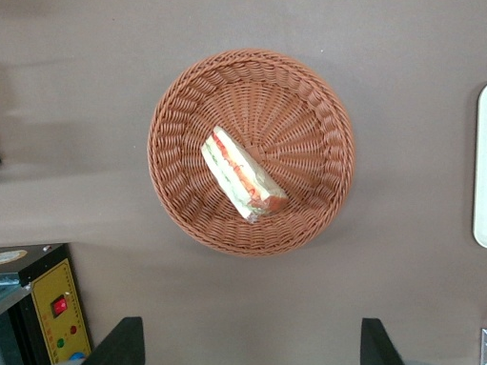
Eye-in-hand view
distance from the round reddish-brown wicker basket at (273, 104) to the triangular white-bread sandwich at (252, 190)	151 millimeters
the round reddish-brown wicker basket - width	292 millimeters
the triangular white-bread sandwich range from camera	474 millimeters
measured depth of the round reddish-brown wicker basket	547 millimeters
